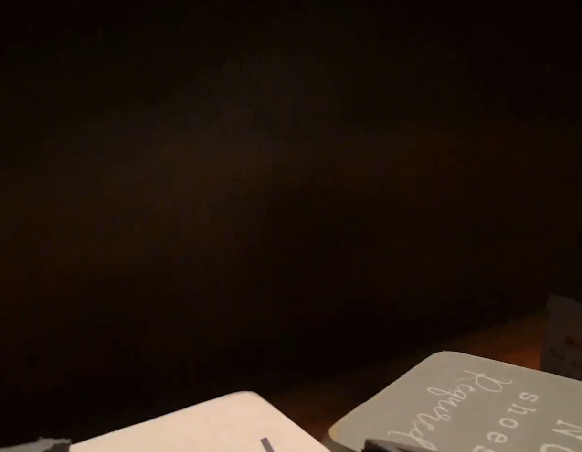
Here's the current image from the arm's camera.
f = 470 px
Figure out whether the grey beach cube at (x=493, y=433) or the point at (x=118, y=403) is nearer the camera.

The grey beach cube at (x=493, y=433).

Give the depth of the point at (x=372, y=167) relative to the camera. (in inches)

14.7 in.

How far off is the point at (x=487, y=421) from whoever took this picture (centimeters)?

13.2 cm.

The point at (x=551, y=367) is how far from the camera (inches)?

9.5 in.

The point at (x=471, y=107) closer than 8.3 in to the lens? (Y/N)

N.

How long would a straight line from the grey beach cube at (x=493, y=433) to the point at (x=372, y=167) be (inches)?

10.5 in.

